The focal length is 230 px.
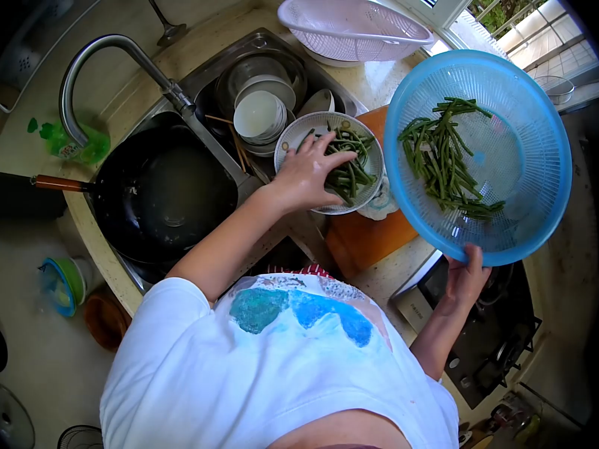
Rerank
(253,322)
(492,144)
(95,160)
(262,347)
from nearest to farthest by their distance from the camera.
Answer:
(262,347) < (253,322) < (492,144) < (95,160)

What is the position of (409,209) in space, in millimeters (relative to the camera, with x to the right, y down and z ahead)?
(167, -24, 321)

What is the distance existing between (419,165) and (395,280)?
0.257 metres

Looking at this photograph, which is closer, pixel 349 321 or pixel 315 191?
pixel 349 321

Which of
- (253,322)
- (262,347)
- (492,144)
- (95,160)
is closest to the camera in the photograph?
(262,347)

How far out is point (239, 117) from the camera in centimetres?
47.7

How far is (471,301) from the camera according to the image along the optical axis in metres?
0.249

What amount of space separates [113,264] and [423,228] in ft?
2.214

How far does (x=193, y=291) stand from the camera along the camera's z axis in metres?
0.254

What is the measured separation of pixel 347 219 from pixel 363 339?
0.239 metres

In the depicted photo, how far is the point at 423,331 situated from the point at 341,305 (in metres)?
0.179

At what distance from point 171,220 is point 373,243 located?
1.619 feet

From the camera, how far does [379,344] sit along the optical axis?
22.6 cm

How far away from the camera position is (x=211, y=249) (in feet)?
0.924

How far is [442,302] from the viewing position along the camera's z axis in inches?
11.62

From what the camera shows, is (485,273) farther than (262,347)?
Yes

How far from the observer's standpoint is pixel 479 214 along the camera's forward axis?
0.311 meters

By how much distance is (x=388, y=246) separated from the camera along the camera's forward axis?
44.3cm

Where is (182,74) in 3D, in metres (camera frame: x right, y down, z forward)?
(-0.304, -0.403, 0.455)

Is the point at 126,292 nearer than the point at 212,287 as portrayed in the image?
No

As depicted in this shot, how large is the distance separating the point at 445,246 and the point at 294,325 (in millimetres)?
242

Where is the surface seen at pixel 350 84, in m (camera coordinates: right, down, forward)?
(0.125, -0.338, 0.473)

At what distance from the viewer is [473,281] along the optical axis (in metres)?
0.247
